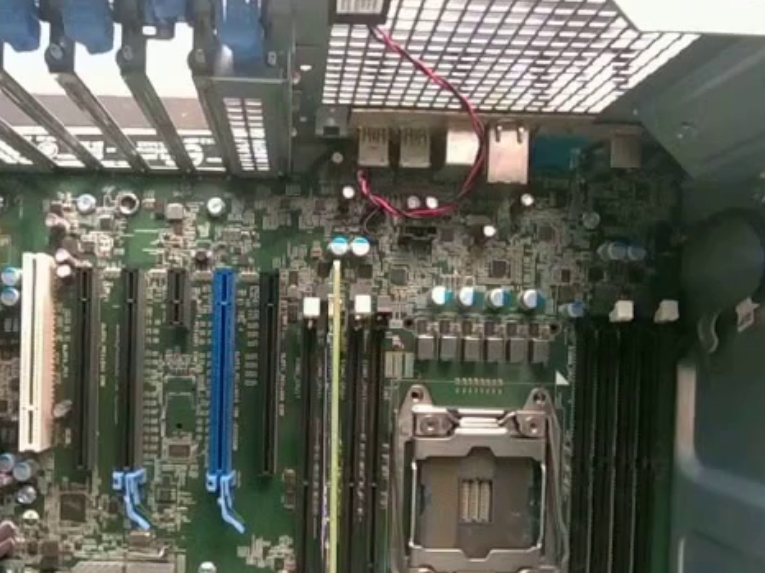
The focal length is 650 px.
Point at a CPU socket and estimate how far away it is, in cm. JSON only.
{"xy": [476, 524], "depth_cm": 29.2}
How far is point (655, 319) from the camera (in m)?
0.282
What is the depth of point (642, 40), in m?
0.193
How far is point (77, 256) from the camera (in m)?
0.291
